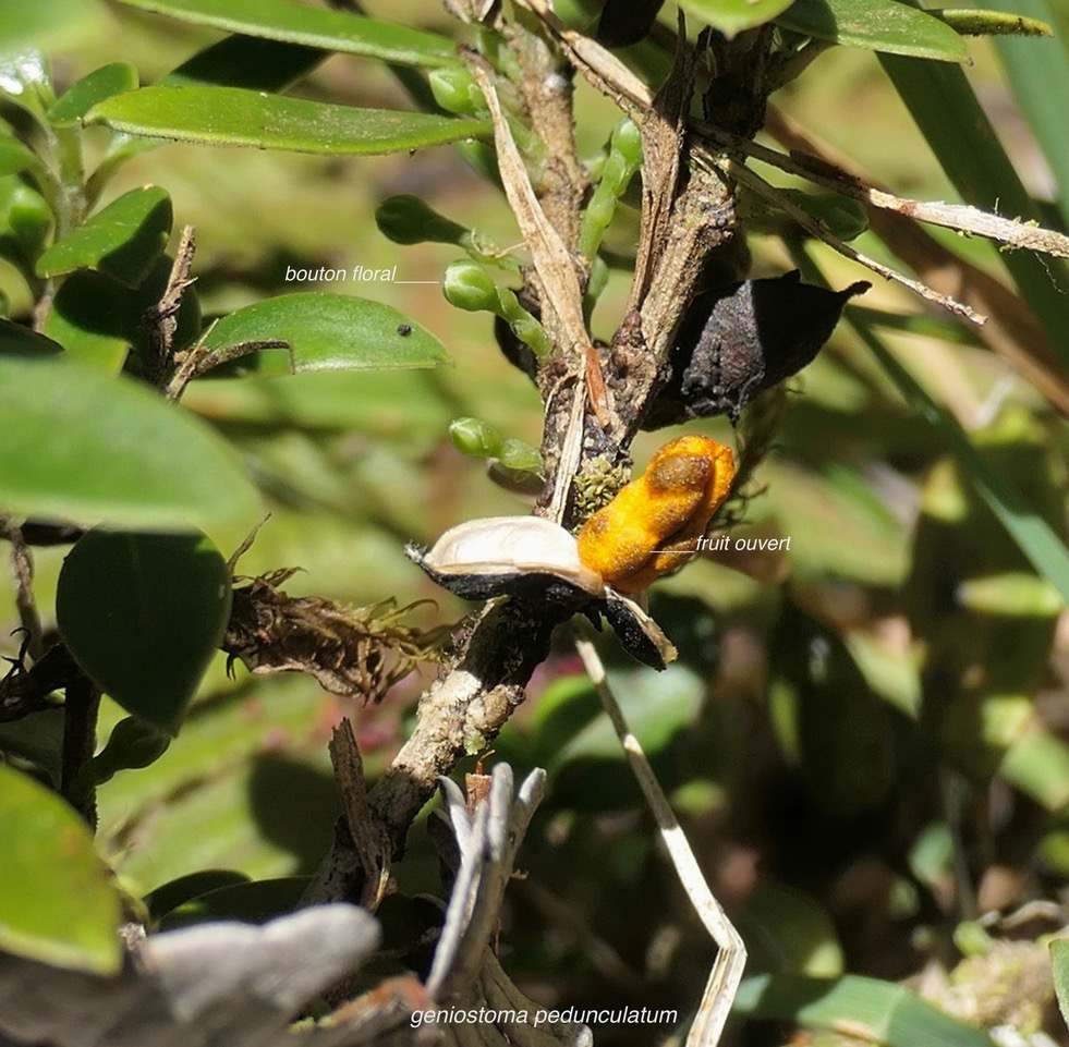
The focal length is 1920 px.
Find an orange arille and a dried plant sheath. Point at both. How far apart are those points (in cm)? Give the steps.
Orange arille: pixel (658, 514), depth ≈ 9.7 cm
Dried plant sheath: pixel (745, 344), depth ≈ 10.6 cm
Gap across the image ≈ 1.1 cm
Depth gap = 10.6 - 9.7 = 0.9 cm
Straight-line distance = √(gap across the image² + depth gap²) = √(1.1² + 0.9²) = 1.4 cm
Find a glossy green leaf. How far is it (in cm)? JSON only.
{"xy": [276, 122], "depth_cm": 10.2}
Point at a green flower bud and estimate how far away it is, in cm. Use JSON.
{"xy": [416, 222], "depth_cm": 11.3}
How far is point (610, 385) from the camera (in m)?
0.104
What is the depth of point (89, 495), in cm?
7.0
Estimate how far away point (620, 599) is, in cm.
9.7
